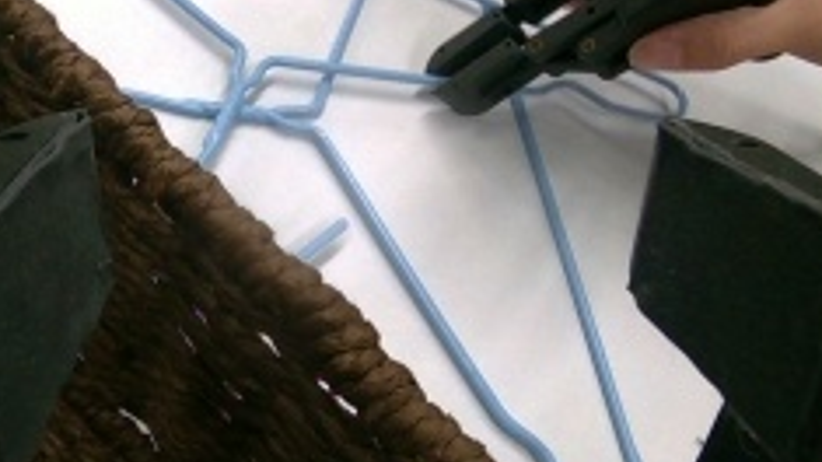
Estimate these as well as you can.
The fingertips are 14 centimeters off the work surface.
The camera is 22 centimeters above the work surface.
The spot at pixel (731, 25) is 10 centimeters above the work surface.
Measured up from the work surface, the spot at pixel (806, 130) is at 0 centimeters.
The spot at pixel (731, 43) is 9 centimeters above the work surface.
